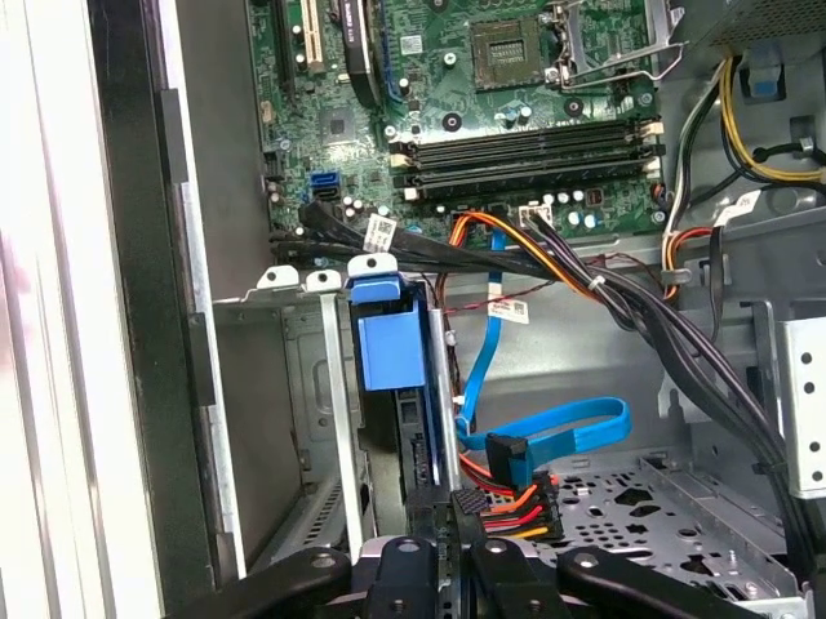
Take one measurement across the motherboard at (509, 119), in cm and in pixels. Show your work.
Actual size ≈ 24.3 cm
Endpoints: (260, 119), (657, 119)
Size in pixels = 657 − 260 = 397 px
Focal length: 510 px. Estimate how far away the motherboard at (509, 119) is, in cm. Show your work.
Distance from the camera = focal length × actual size / size in pixels = 510 × 24.3 / 397 = 31.2 cm
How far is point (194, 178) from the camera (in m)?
0.174
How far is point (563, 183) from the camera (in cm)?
31.1
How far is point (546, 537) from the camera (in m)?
0.186
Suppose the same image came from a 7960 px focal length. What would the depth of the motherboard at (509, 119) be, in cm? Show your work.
Distance from the camera = focal length × actual size / size in pixels = 7960 × 24.3 / 397 = 487.2 cm
